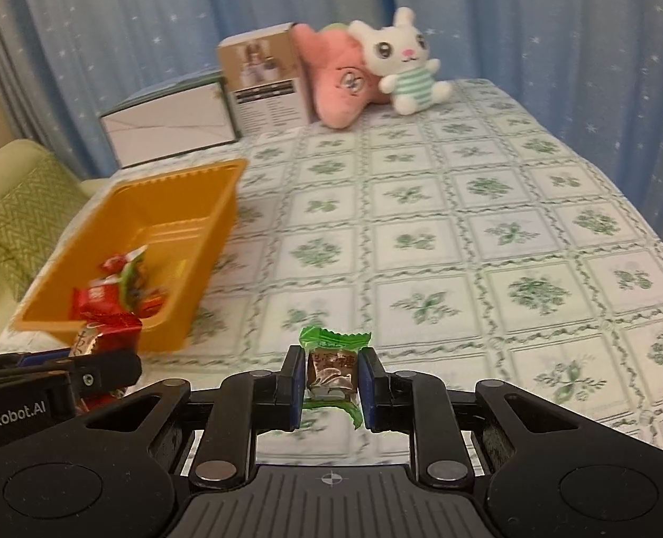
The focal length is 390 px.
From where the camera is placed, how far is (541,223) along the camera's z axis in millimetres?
374

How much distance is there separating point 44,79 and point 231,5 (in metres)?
0.877

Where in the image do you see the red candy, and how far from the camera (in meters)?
[102,333], 0.170 meters

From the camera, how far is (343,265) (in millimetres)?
386

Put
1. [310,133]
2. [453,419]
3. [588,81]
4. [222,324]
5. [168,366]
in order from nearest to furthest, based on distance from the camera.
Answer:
[453,419], [168,366], [222,324], [310,133], [588,81]

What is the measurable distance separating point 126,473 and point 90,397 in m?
0.117

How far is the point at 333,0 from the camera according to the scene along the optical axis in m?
0.710

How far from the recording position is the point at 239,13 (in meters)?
0.863

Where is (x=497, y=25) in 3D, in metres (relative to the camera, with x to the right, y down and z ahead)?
(0.375, -0.548, 0.709)

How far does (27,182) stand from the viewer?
1067 millimetres

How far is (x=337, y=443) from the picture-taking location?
25.1cm

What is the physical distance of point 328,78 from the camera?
64.0cm

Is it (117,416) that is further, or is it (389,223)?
(389,223)

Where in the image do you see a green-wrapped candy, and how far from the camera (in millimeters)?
(332, 365), 136 millimeters

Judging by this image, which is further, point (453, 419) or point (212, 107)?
point (212, 107)

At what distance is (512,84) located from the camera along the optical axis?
79.3 centimetres

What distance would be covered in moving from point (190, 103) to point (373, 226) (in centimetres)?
45.6

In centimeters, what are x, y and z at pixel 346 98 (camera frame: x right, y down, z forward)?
(2.6, -28.8, 62.6)

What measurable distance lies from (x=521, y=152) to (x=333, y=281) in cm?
32.7

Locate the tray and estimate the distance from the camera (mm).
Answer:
[221, 209], 388 mm
